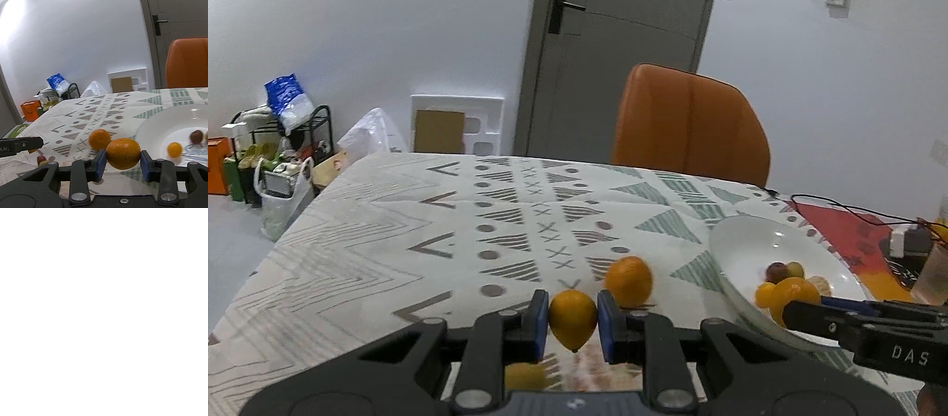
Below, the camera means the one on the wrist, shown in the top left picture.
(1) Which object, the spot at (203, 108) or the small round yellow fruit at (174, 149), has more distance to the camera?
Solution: The spot at (203, 108).
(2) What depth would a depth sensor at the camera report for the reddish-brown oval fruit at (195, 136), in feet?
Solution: About 0.7 ft.
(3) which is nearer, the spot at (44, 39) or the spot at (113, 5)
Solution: The spot at (113, 5).
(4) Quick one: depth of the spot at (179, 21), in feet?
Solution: About 4.1 ft.
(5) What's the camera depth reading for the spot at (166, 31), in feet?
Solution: About 4.4 ft.
